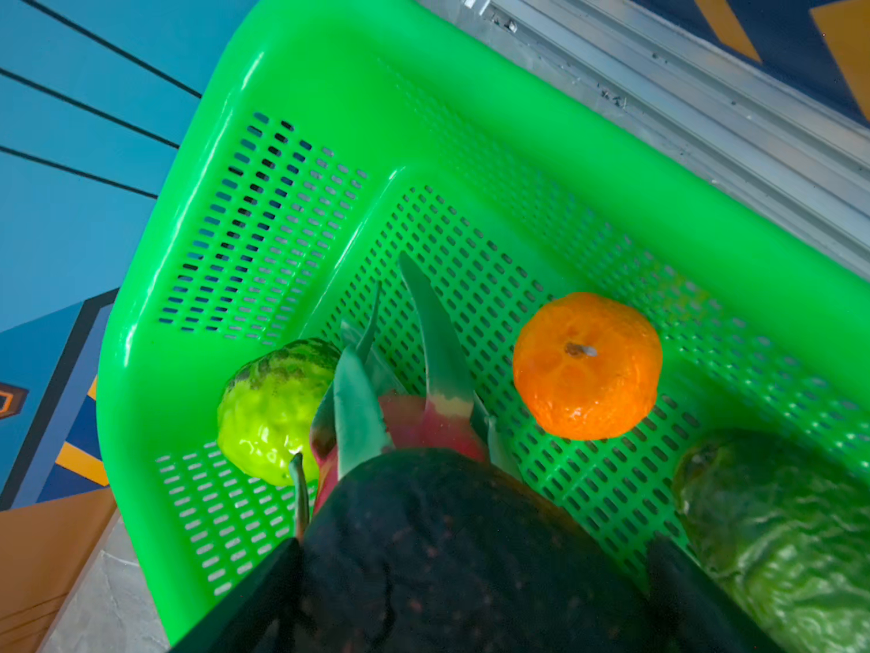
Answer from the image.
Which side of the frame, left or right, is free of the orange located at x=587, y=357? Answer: Left.
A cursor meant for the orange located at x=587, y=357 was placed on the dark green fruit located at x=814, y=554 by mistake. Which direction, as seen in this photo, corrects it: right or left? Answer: Left.
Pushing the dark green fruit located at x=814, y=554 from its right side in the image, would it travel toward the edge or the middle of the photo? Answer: The middle.
